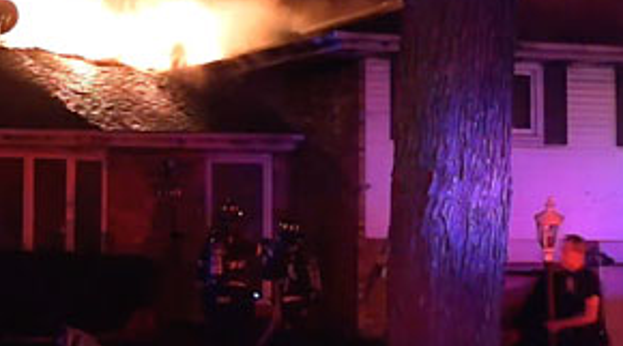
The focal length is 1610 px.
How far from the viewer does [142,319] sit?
20327mm

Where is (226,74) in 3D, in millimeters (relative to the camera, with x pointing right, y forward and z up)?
(-1251, 23669, 1457)

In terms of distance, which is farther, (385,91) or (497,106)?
(385,91)

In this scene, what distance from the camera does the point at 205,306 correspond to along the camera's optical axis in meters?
16.8

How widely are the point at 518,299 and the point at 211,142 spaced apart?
4.57 metres

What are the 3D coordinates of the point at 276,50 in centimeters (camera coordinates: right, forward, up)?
(-48, 2166, 165)

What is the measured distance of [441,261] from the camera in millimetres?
8663

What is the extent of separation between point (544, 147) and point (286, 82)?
12.2ft

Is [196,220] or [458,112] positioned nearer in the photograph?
[458,112]

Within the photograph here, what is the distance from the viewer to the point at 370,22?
69.3ft

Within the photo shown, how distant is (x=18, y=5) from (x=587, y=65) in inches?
413

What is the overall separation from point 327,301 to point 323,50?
337 centimetres

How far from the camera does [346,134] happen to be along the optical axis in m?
20.9

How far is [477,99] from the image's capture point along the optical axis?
878cm

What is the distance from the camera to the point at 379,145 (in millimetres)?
20738

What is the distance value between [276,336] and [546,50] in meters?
6.65

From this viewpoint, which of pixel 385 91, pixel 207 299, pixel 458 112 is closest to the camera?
pixel 458 112

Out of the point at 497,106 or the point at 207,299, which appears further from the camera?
the point at 207,299

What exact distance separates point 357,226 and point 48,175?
4073mm

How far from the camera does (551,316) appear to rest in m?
12.0

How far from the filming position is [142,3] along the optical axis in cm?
2726

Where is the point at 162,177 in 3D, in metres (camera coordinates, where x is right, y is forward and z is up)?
(-1.99, 21.38, -0.06)

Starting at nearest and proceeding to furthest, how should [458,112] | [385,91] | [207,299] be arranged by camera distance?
[458,112] → [207,299] → [385,91]
